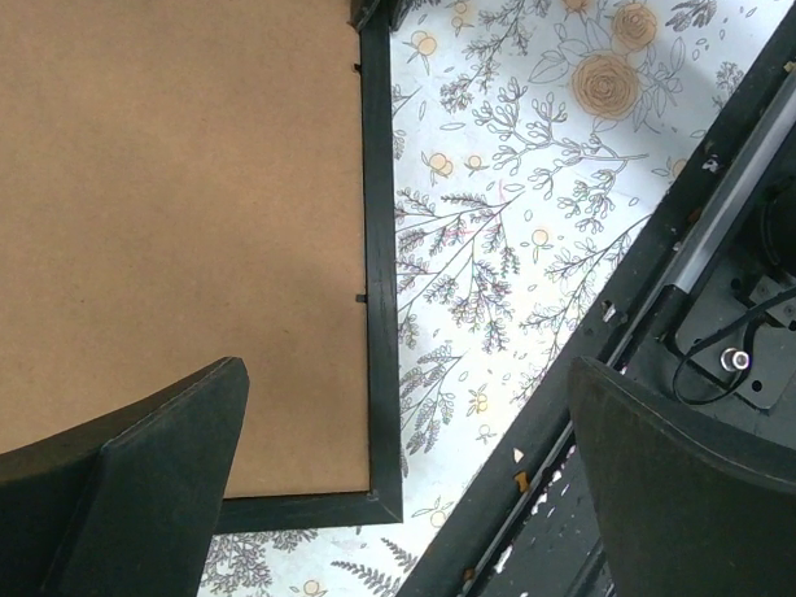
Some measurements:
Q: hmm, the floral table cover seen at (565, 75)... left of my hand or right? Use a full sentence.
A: Measured against the claw, the floral table cover seen at (565, 75) lies right.
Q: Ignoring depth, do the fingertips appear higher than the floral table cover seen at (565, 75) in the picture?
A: No.
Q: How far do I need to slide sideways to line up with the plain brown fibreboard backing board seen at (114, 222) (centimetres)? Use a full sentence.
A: The horizontal offset in the image from the tool tip to the plain brown fibreboard backing board seen at (114, 222) is 15.1 centimetres left.
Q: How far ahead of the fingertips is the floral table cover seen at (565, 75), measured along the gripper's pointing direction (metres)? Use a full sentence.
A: Only counting the approach direction, the floral table cover seen at (565, 75) is forward of the fingertip plane by 0.215 metres.
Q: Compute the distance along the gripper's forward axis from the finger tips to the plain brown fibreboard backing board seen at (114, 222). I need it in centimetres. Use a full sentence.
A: To be level with the plain brown fibreboard backing board seen at (114, 222), the gripper must still advance 12.5 centimetres.
